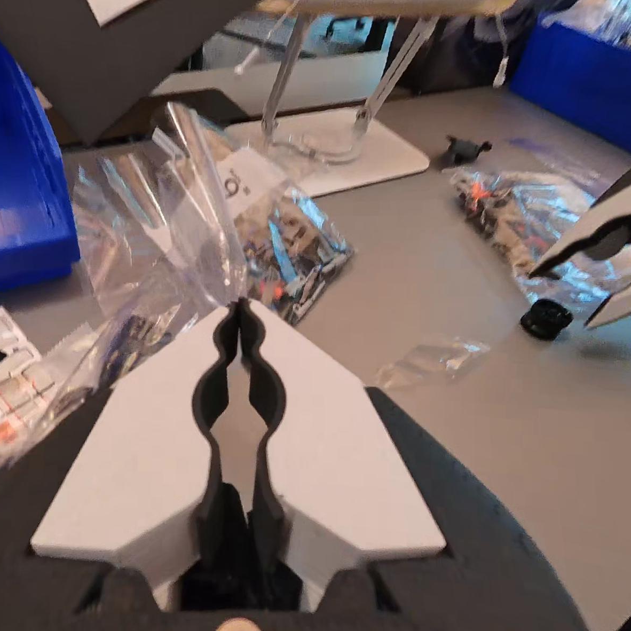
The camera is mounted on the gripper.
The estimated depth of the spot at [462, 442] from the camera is 0.313 metres.
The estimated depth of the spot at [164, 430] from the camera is 0.078 metres.
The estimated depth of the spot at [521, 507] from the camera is 0.289 metres.
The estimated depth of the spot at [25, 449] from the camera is 0.229 metres.
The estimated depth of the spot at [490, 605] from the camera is 0.059 metres.
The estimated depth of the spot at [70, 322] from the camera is 0.302 metres.
